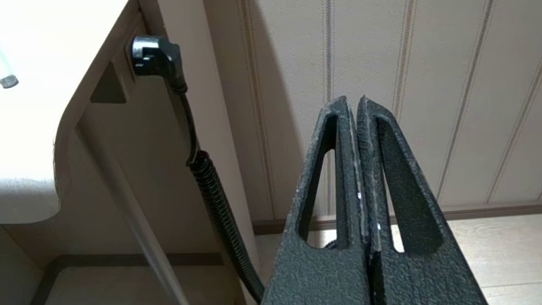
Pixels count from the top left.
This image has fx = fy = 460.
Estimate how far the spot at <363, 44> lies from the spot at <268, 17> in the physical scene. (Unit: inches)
7.6

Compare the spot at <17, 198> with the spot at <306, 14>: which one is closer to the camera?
spot at <17, 198>

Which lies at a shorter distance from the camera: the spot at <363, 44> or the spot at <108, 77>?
spot at <108, 77>

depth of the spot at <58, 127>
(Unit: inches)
12.9

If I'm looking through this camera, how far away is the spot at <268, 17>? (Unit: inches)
31.6

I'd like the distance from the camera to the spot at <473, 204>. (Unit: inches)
56.0

